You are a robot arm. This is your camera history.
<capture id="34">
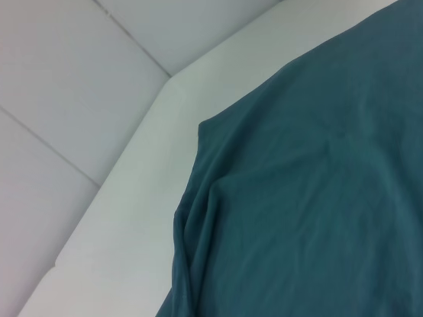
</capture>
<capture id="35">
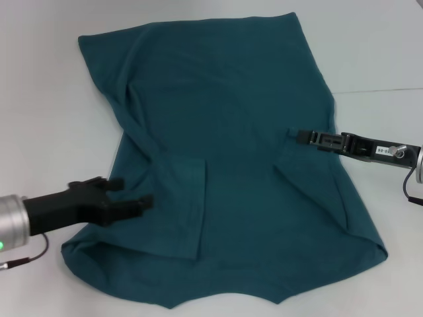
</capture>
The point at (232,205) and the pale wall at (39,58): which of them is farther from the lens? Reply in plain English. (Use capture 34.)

The pale wall at (39,58), I'd say.

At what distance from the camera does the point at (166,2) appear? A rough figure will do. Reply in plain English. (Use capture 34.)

I'd say 1076 millimeters.

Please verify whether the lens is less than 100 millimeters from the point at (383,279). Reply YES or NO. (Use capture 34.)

NO

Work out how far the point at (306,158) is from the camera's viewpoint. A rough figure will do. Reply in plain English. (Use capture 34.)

Roughly 501 millimeters from the viewpoint.

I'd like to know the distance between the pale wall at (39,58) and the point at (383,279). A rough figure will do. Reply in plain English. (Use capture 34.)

Estimated: 903 millimeters.

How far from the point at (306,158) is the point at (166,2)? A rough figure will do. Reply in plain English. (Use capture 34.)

It comes to 709 millimeters.

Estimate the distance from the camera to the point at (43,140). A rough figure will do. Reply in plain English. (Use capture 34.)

The point at (43,140) sits about 980 millimeters away.

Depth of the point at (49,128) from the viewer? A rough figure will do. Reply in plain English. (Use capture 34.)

Approximately 994 millimeters.

